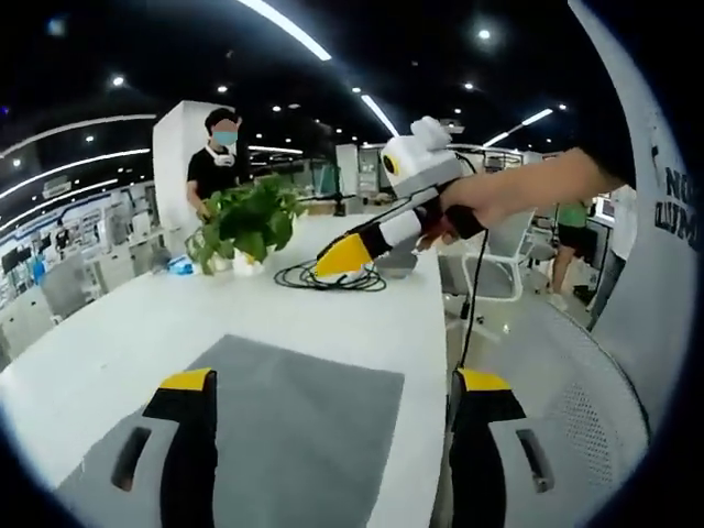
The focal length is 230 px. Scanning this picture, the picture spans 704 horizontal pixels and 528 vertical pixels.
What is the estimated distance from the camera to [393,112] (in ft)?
13.615

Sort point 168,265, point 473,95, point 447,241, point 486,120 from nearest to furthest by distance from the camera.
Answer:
point 447,241
point 168,265
point 473,95
point 486,120

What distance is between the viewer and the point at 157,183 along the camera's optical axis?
9.066ft

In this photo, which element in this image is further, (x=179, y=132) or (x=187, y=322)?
(x=179, y=132)

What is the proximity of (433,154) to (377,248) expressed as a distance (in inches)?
4.44

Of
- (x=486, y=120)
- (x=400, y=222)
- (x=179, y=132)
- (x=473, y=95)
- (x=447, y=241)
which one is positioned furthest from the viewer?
(x=486, y=120)

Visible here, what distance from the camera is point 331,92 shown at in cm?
329.2

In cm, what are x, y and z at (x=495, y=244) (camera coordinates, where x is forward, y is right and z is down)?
(122.2, 95.5, -14.3)

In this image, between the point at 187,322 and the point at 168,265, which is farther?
the point at 168,265

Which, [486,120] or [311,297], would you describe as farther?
[486,120]

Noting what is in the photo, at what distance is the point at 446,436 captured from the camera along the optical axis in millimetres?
201

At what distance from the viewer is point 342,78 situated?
2.844 metres

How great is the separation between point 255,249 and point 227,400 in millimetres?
419

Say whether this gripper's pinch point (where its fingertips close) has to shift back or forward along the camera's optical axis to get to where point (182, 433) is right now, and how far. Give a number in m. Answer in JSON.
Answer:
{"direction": "back", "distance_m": 0.076}

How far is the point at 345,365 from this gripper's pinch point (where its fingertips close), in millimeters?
230

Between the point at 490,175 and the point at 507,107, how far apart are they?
5.320 meters

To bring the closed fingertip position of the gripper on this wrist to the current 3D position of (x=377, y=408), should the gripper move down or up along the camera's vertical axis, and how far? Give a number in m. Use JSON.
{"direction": "down", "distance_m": 0.127}

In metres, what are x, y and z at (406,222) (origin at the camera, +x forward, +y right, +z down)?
(0.195, 0.056, -0.039)

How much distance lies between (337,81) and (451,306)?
12.170ft

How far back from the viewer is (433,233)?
0.235m

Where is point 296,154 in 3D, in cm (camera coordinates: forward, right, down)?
(482.9, -105.1, -258.9)

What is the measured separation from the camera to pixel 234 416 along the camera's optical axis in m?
0.237

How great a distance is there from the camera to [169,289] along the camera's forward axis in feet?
2.055

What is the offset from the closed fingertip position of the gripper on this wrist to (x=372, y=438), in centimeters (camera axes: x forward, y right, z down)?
(8.7, 3.7, 14.3)

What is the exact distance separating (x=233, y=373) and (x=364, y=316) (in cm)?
27.2

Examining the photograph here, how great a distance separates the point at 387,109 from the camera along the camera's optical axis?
13.127 ft

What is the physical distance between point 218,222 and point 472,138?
6.704 meters
